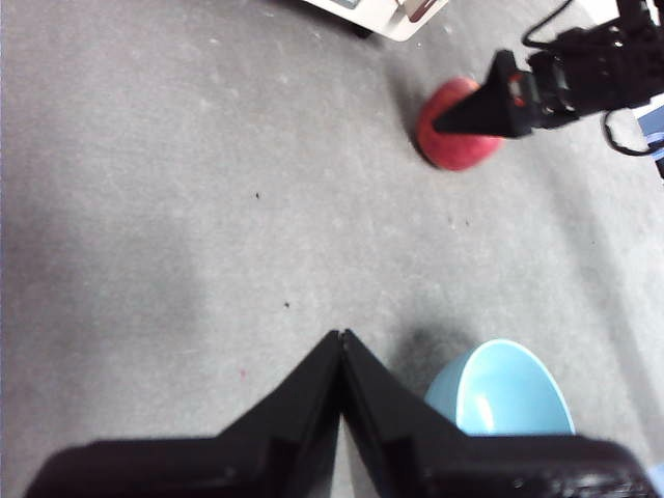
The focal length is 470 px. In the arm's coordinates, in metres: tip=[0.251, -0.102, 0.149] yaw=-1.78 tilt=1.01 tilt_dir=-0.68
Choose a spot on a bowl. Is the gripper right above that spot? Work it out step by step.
Bowl: pixel (507, 388)
Spot straight below the gripper: (169, 429)
Gap right in the picture ≈ 0.235 m
Gap up in the picture ≈ 0.044 m
Picture right, in the arm's axes = (cos(yaw), sin(yaw)) = (cos(-1.78), sin(-1.78)) = (-0.208, -0.978)
Picture up, in the arm's axes = (-sin(yaw), cos(yaw)) = (0.978, -0.208)
Move = gap right × picture right + gap up × picture up = 0.235 × (-0.208, -0.978) + 0.044 × (0.978, -0.208) = (-0.006, -0.239) m
Goal = tip + move = (0.251, -0.102) + (-0.006, -0.239) = (0.245, -0.341) m
Distance to move = √((-0.006)² + (-0.239)²) = 0.239 m
Lined up (within 0.02 m)? 0.239 ≥ 0.02, so no
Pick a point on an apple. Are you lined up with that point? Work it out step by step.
Apple: pixel (448, 155)
Spot straight below the gripper: (169, 429)
Gap right in the picture ≈ 0.191 m
Gap up in the picture ≈ 0.235 m
Picture right, in the arm's axes = (cos(yaw), sin(yaw)) = (cos(-1.78), sin(-1.78)) = (-0.208, -0.978)
Picture up, in the arm's axes = (-sin(yaw), cos(yaw)) = (0.978, -0.208)
Move = gap right × picture right + gap up × picture up = 0.191 × (-0.208, -0.978) + 0.235 × (0.978, -0.208) = (0.190, -0.236) m
Goal = tip + move = (0.251, -0.102) + (0.190, -0.236) = (0.441, -0.338) m
Distance to move = √(0.190² + (-0.236)²) = 0.303 m
Lined up (within 0.02 m)? 0.303 ≥ 0.02, so no
